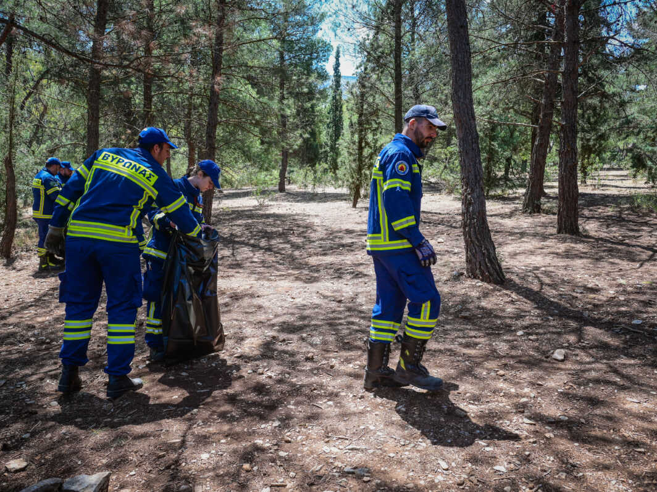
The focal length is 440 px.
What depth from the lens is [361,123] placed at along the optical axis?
52.3 feet

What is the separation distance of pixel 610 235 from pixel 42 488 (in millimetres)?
9614

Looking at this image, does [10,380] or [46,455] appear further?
[10,380]

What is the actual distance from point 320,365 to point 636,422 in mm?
2384

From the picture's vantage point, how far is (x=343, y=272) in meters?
7.35

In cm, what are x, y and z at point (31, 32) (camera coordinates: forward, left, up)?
(439, 299, 214)

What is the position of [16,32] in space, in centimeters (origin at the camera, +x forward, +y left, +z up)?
(574, 410, 280)

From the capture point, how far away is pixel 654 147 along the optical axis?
12.0m

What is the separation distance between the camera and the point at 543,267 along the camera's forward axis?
6550mm

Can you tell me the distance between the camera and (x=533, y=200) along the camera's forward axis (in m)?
12.0

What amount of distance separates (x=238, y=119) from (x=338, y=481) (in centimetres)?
1121

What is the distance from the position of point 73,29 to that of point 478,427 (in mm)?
7807

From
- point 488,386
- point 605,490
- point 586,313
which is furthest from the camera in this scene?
point 586,313

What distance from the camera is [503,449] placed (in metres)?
2.66

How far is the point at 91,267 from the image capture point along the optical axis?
3438 mm

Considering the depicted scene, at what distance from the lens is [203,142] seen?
45.9ft

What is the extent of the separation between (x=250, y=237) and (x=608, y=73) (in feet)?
31.8

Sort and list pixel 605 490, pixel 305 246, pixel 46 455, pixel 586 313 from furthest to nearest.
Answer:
pixel 305 246
pixel 586 313
pixel 46 455
pixel 605 490

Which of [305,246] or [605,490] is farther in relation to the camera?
[305,246]

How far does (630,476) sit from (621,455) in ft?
0.68

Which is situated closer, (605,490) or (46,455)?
(605,490)

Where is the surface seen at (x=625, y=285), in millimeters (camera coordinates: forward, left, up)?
(5702, -3852, -508)

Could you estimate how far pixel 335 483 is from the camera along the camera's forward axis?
7.91 feet
